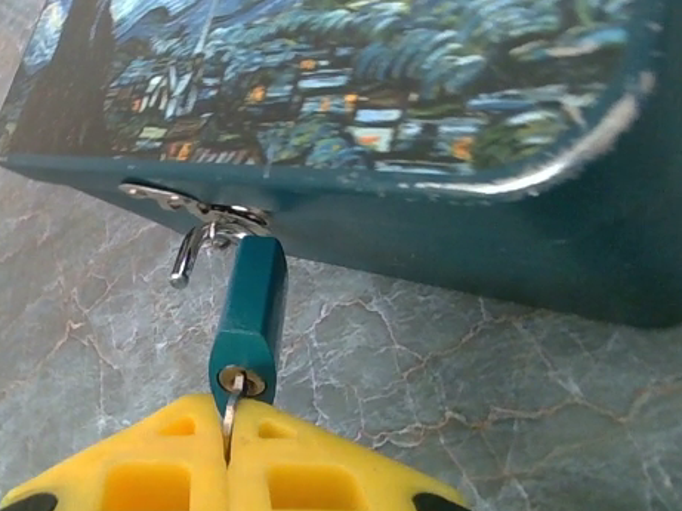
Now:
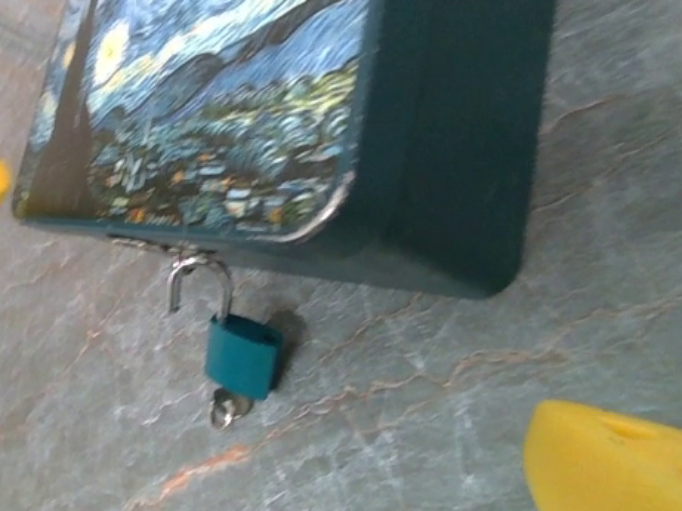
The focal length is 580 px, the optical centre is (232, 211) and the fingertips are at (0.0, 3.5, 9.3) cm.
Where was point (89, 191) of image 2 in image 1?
[104, 120]
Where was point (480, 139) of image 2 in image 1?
out of view
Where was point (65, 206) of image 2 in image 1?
[66, 141]
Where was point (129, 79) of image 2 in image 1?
out of view
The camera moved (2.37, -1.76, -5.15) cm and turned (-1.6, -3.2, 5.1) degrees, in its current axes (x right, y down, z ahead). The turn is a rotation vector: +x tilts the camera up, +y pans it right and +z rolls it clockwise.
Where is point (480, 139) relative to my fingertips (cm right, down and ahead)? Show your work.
In image 1: out of view, so can't triangulate
Depth by eye: about 13.2 cm
Right of the camera = (x - centre x) * depth / focal length = (480 - 232) * 13.2 / 580 = 5.6 cm
Down from the camera = (y - centre y) * depth / focal length = (139 - 211) * 13.2 / 580 = -1.6 cm
From the fingertips = (right, down, depth) - fingertips = (5.6, -1.6, 13.2) - (0.0, 3.5, 9.3) = (5.6, -5.1, 3.9) cm
Is that point where the fingertips would close? no
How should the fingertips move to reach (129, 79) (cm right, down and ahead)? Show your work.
In image 1: out of view, so can't triangulate
Depth by eye: about 17.8 cm
Right of the camera = (x - centre x) * depth / focal length = (129 - 232) * 17.8 / 580 = -3.2 cm
Down from the camera = (y - centre y) * depth / focal length = (79 - 211) * 17.8 / 580 = -4.1 cm
From the fingertips = (right, down, depth) - fingertips = (-3.2, -4.1, 17.8) - (0.0, 3.5, 9.3) = (-3.2, -7.6, 8.5) cm
Is that point where the fingertips would close? no
